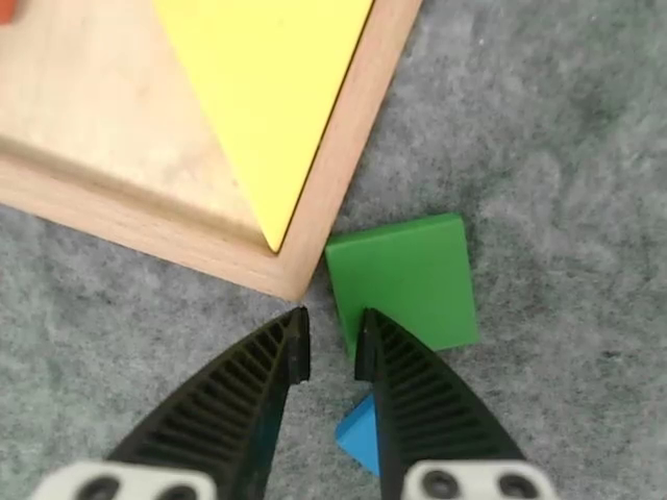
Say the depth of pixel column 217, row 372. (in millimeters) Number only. 98
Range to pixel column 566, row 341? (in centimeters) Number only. 13.7
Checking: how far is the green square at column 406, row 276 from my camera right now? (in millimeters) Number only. 122
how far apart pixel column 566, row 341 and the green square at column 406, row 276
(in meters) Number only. 0.054
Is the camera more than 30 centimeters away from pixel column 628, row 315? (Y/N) N
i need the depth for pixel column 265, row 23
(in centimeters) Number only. 10.6
